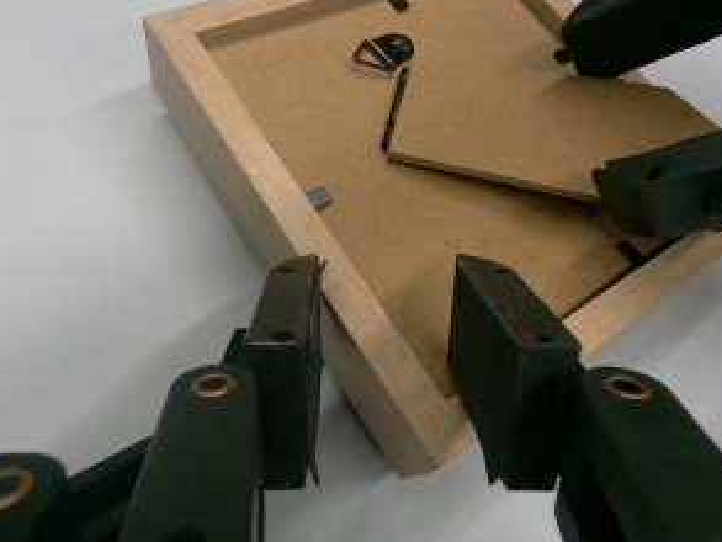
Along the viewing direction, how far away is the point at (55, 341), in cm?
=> ~11.7 cm.
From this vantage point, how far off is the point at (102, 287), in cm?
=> ~12.6 cm.
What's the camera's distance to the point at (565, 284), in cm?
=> ~11.8 cm.
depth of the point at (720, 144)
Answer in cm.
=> ~10.1 cm.
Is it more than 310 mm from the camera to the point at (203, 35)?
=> No.
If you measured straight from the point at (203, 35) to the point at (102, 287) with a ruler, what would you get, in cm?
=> ~6.5 cm.
